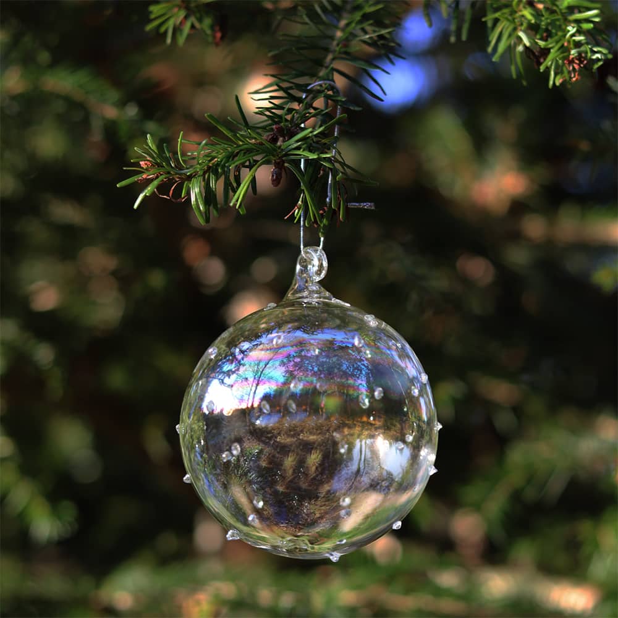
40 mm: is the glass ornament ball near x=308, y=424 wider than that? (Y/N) Y
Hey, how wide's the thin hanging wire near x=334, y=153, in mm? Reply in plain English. The span of the thin hanging wire near x=334, y=153 from edge to edge is 10 mm.
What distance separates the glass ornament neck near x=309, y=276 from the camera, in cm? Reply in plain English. In this image, the depth of the glass ornament neck near x=309, y=276 is roughly 37.4 cm.
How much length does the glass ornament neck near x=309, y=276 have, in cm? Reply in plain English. At its longest, the glass ornament neck near x=309, y=276 measures roughly 1.8 cm.
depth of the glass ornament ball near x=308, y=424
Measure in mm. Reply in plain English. The glass ornament ball near x=308, y=424 lies at roughly 333 mm from the camera.
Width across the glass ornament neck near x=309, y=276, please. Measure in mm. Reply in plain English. The physical width of the glass ornament neck near x=309, y=276 comes out to 9 mm.
